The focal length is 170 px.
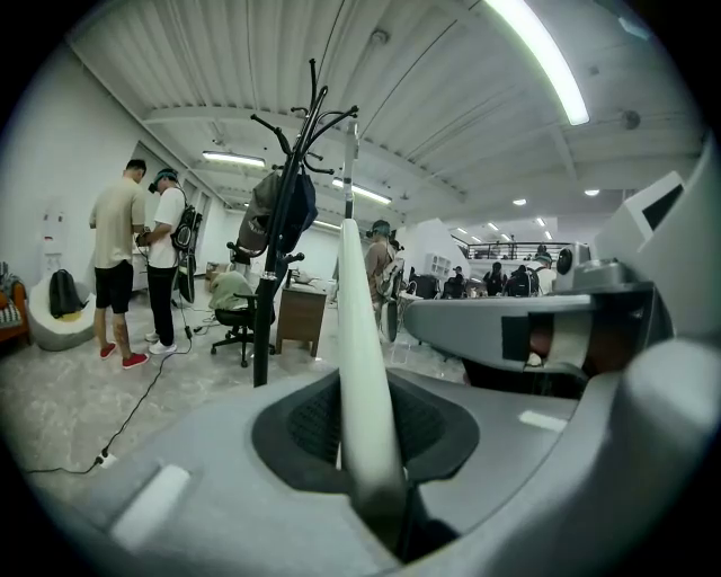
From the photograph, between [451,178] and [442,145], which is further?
[451,178]

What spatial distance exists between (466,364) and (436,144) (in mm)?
2823

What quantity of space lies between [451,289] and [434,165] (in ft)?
9.972

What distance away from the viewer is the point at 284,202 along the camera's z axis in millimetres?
474

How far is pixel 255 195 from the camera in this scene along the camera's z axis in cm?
48.0

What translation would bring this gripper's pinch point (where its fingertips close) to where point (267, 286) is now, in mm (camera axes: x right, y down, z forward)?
(-298, -51, 382)

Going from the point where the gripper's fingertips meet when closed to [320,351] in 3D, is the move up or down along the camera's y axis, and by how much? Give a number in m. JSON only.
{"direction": "down", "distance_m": 0.807}

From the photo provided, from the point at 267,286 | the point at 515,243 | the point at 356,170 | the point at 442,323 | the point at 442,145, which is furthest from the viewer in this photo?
the point at 515,243

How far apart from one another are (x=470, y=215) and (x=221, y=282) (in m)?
4.815

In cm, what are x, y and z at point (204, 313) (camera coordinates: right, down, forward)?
(-257.6, 46.0, 220.6)

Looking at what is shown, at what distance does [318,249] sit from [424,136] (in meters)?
4.191

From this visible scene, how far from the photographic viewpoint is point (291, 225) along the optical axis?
1.697ft

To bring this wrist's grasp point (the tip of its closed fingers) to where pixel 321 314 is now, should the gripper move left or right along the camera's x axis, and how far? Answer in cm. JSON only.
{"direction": "left", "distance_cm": 44.7}

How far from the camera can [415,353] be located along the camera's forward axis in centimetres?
264.5

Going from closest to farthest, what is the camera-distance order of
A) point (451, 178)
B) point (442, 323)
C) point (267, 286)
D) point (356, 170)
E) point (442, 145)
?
point (442, 323)
point (267, 286)
point (442, 145)
point (451, 178)
point (356, 170)

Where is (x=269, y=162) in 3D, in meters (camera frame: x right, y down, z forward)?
(-1.881, -2.552, 2.819)

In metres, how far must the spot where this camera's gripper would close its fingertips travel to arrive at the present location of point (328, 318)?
3.698

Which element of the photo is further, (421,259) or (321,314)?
(421,259)

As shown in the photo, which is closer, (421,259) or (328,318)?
(328,318)

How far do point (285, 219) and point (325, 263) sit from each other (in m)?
4.940

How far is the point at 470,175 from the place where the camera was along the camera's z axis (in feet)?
7.310

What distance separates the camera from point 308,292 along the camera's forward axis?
1.788m

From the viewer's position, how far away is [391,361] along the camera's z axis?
2243mm

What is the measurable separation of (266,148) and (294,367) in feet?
11.752

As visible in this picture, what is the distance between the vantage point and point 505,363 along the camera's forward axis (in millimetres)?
56

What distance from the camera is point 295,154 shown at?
0.453 m

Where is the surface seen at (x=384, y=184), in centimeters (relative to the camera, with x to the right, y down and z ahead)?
(50.0, -214.1, 324.7)
